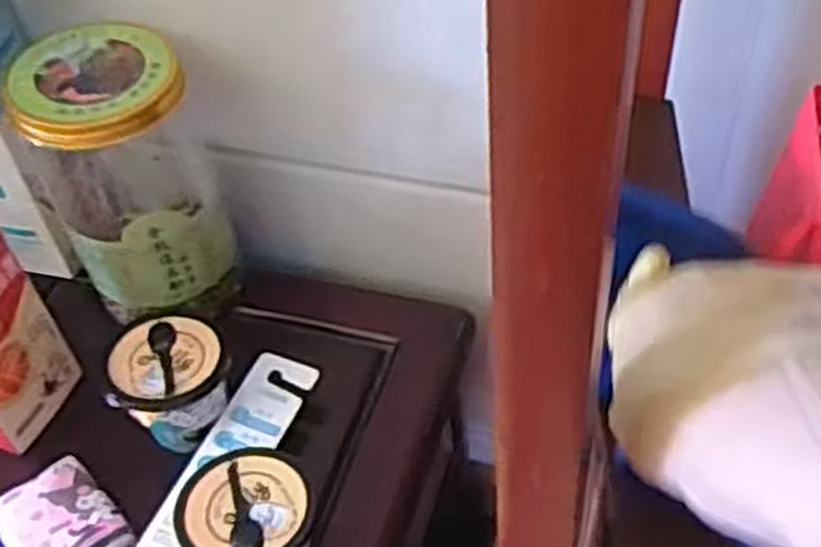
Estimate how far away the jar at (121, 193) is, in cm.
61.1
